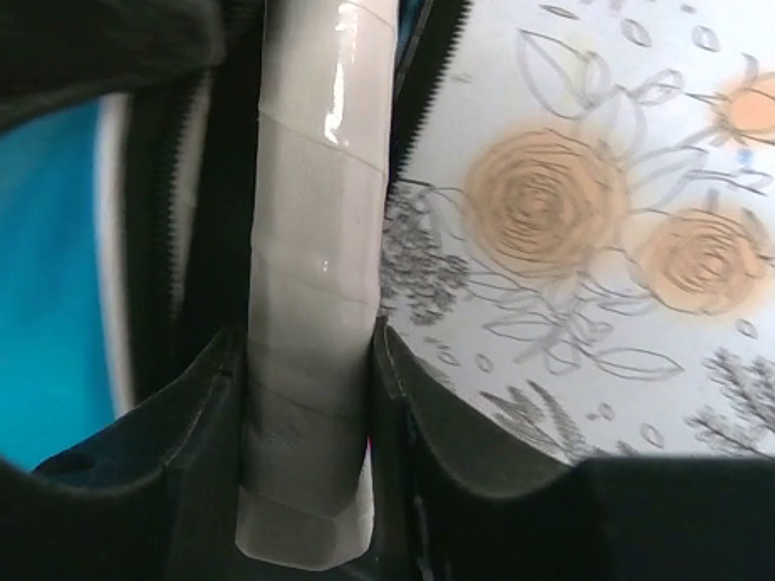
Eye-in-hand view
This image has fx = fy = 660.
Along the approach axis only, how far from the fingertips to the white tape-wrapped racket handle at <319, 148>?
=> Approximately 1.2 centimetres.
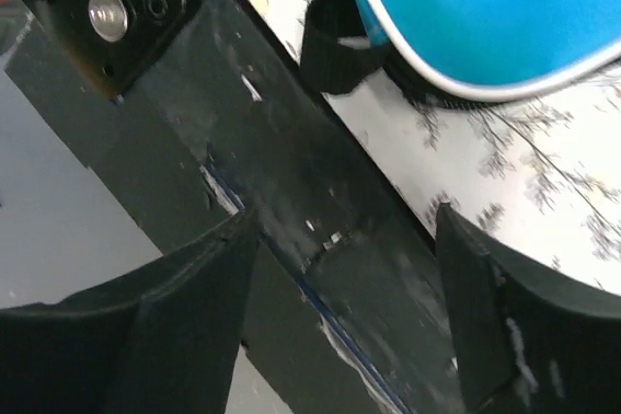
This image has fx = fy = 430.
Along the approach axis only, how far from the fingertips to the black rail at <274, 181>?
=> Approximately 3.3 centimetres.
